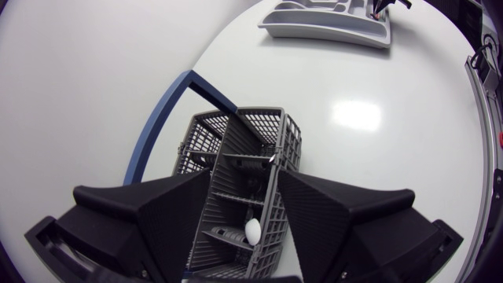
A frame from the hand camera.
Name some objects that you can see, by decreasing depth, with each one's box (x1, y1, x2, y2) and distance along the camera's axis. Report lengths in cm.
- gray cutlery tray: [258, 0, 391, 48], 33.1 cm
- gray plastic cutlery basket: [174, 108, 302, 278], 25.6 cm

